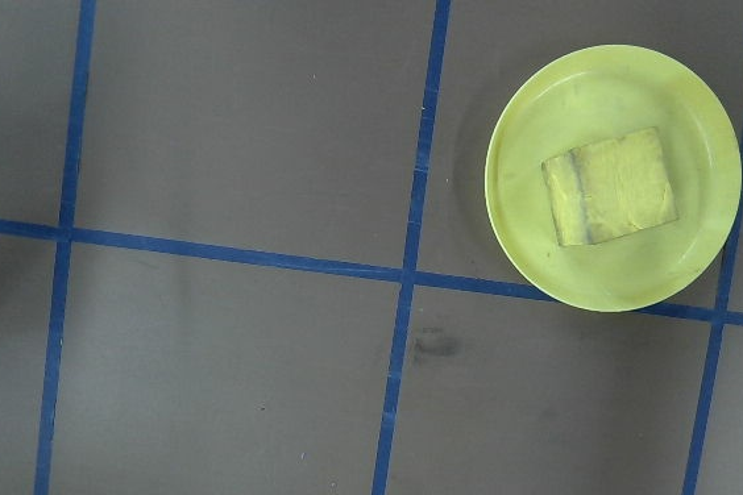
The yellow plate near (598, 92) vs the yellow block near (607, 184): which one is larger in actual size?
[A] the yellow block [B] the yellow plate
-> B
Hey, in this wrist-cam shot, is the yellow block near (607, 184) down or up from the yellow plate near (598, 92)?
[A] up [B] down
-> B
